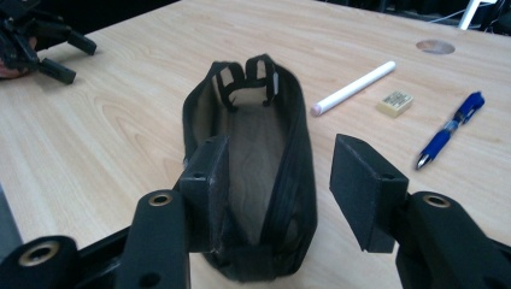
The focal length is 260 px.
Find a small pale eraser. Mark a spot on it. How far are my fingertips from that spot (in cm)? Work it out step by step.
Where the fingertips would meet: pixel (275, 159), depth ≈ 11.2 cm
Small pale eraser: pixel (393, 105), depth ≈ 27.6 cm
Forward = object depth − fingertip depth = 27.6 − 11.2 = 16.4 cm
Right of the fingertips ≈ 13.7 cm
Down from the fingertips ≈ -4.8 cm
Straight-line distance = √(forward² + right² + down²) = √(16.4² + 13.7² + (-4.8)²) = 21.9 cm
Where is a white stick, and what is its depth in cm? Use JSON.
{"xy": [364, 81], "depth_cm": 31.6}
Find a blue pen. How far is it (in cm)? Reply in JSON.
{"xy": [474, 101], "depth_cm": 27.3}
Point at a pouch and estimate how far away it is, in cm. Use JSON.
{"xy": [247, 106], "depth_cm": 31.2}
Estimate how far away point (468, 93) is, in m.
0.300
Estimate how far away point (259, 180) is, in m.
0.234
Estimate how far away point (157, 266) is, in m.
0.048
